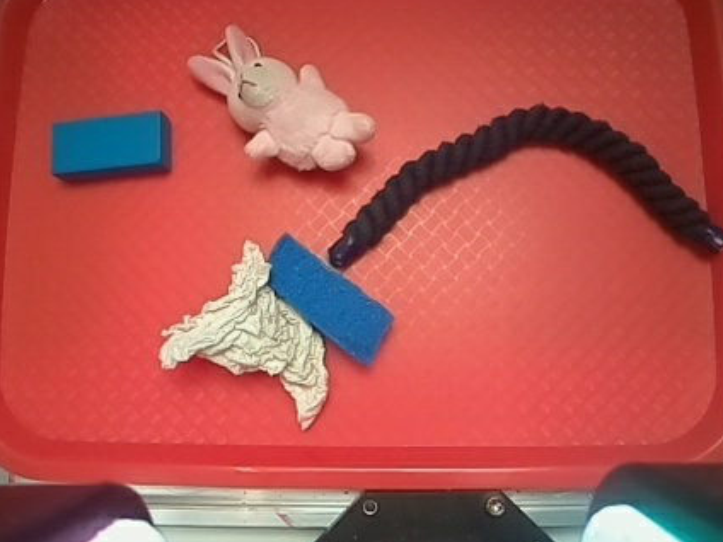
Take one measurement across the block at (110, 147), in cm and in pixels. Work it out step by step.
Physical span ≈ 3.2 cm
Edges: (108, 116), (113, 174)
Span in the image = sqrt((113 - 108)^2 + (174 - 116)^2) = 58 px
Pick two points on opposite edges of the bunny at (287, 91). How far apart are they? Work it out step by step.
Physical span ≈ 4.6 cm
Edges: (251, 133), (311, 65)
Span in the image = sqrt((311 - 251)^2 + (133 - 65)^2) = 91 px
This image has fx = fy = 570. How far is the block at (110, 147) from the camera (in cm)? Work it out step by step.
Distance from the camera = focal length * physical span / span in the image = 570 * 3.2 / 58 = 31.4 cm
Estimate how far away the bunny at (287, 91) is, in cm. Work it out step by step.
Distance from the camera = focal length * physical span / span in the image = 570 * 4.6 / 91 = 28.8 cm
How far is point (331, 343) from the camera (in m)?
0.29
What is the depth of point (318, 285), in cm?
27.8
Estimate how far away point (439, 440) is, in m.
0.29
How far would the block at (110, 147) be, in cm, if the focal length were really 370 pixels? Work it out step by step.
Distance from the camera = focal length * physical span / span in the image = 370 * 3.2 / 58 = 20.4 cm
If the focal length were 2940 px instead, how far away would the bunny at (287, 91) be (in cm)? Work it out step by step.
Distance from the camera = focal length * physical span / span in the image = 2940 * 4.6 / 91 = 148.6 cm
